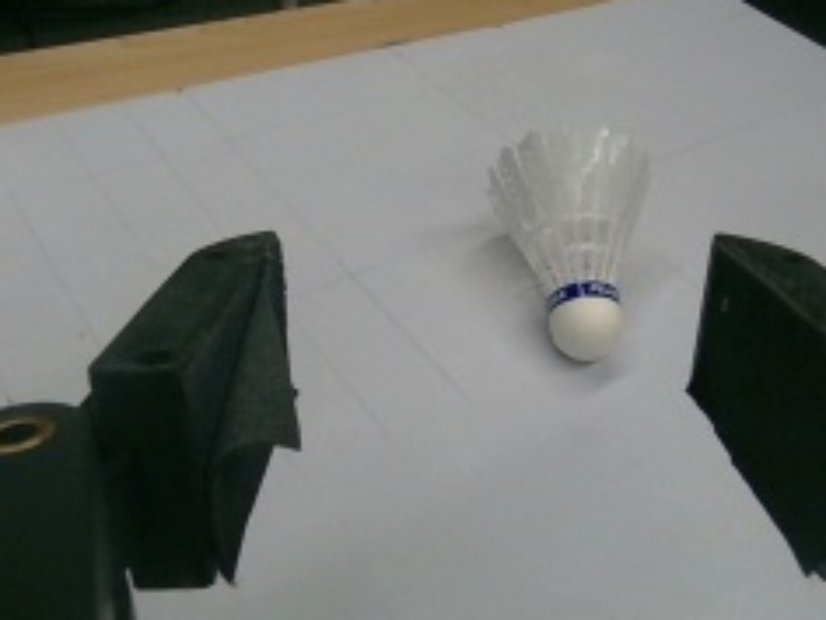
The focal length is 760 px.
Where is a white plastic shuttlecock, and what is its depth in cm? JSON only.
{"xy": [572, 180], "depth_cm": 27.0}
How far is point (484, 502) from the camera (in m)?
0.225
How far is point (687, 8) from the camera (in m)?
0.517
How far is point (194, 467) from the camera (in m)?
0.077
